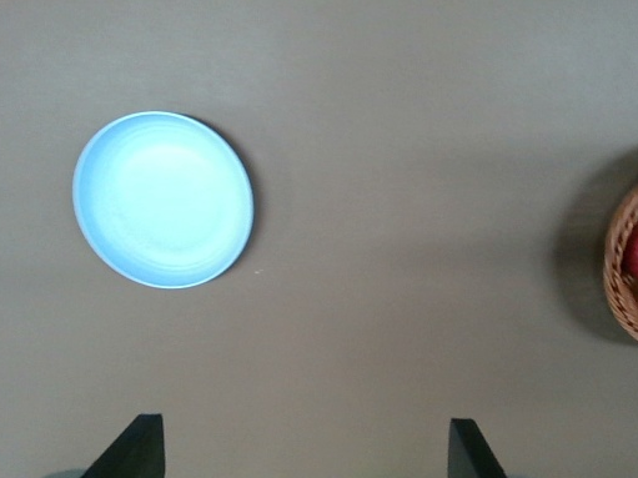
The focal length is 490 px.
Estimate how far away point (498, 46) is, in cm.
50.8
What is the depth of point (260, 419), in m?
0.644
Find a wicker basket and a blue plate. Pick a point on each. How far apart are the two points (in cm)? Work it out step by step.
Wicker basket: pixel (628, 296), depth ≈ 54.6 cm
Blue plate: pixel (162, 195), depth ≈ 55.5 cm
Offset across the image ≈ 54.3 cm
Depth offset = 55.5 - 54.6 = 0.9 cm
Distance = sqrt(offset across the image^2 + depth offset^2) = sqrt(54.3^2 + 0.9^2) = 54.3 cm
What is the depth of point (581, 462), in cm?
65.6
